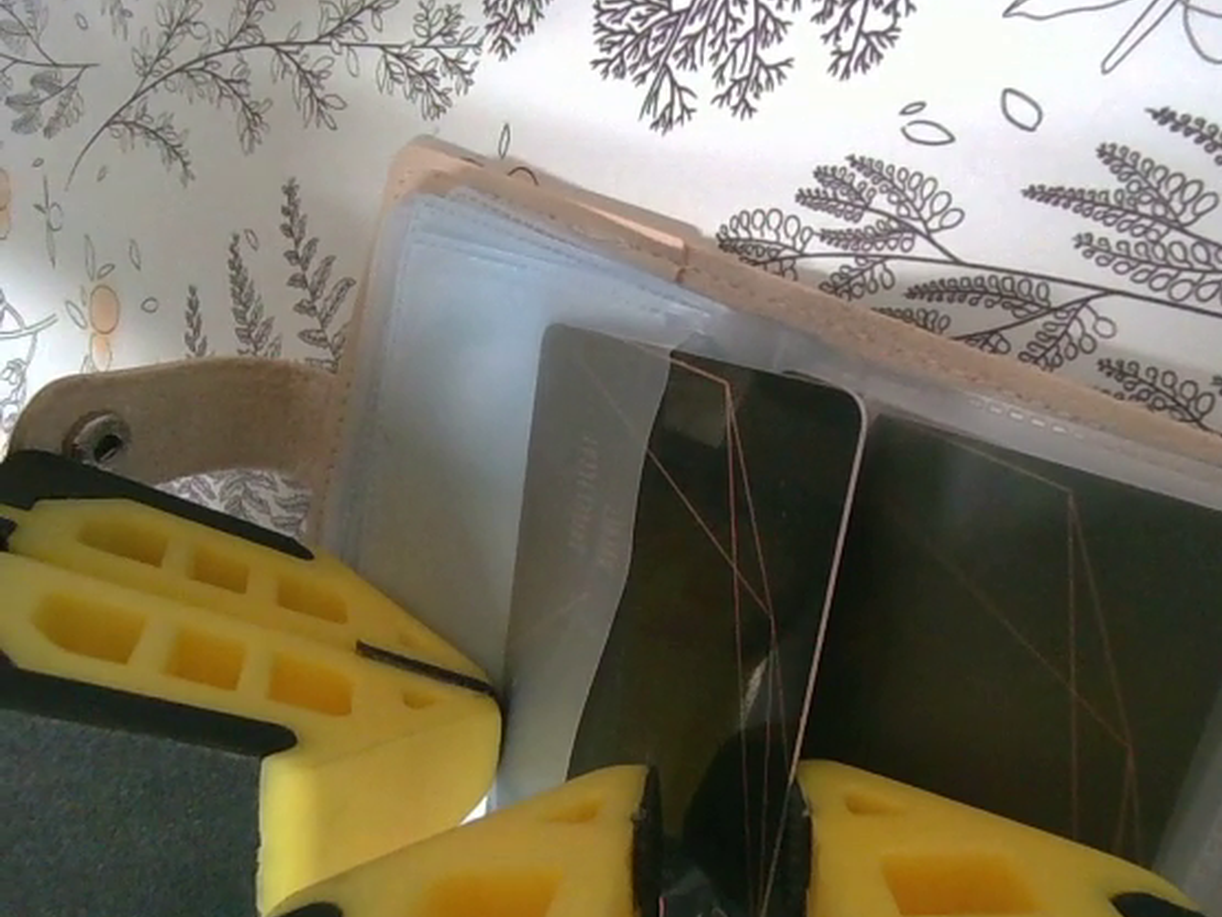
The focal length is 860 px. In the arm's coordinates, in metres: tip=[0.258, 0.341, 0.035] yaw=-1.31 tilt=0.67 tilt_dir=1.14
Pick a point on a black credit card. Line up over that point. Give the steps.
Black credit card: pixel (728, 586)
Spot straight below the gripper: (723, 799)
Error right in the picture ≈ 0.001 m
Error up in the picture ≈ 0.024 m
Picture right, in the arm's axes = (cos(yaw), sin(yaw)) = (cos(-1.31), sin(-1.31)) = (0.258, -0.966)
Picture up, in the arm's axes = (-sin(yaw), cos(yaw)) = (0.966, 0.258)
Move = error right × picture right + error up × picture up = 0.001 × (0.258, -0.966) + 0.024 × (0.966, 0.258) = (0.023, 0.005) m
Goal = tip + move = (0.258, 0.341) + (0.023, 0.005) = (0.281, 0.346) m
Distance to move = √(0.023² + 0.005²) = 0.024 m
Already lined up (within 0.02 m)? 0.024 ≥ 0.02, so no
